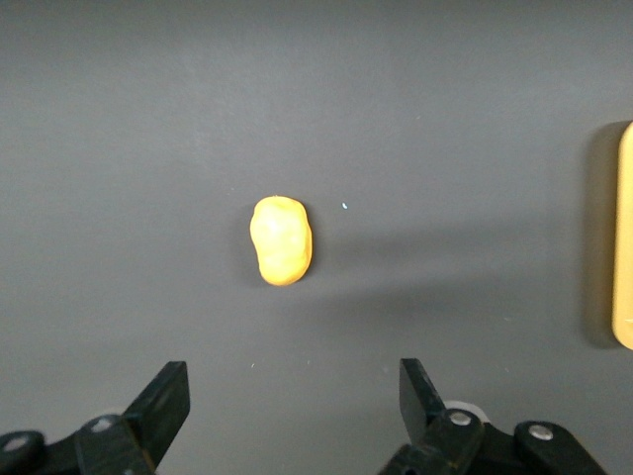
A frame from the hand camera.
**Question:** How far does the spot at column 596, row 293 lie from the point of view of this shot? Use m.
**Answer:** 0.44 metres

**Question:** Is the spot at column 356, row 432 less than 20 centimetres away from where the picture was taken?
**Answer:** nope

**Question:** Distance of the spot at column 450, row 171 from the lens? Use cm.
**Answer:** 41 centimetres

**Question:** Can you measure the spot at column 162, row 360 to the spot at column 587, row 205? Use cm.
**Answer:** 52 centimetres

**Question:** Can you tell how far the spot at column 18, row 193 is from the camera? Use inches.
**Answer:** 16 inches

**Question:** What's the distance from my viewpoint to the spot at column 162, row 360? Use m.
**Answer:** 0.45 metres

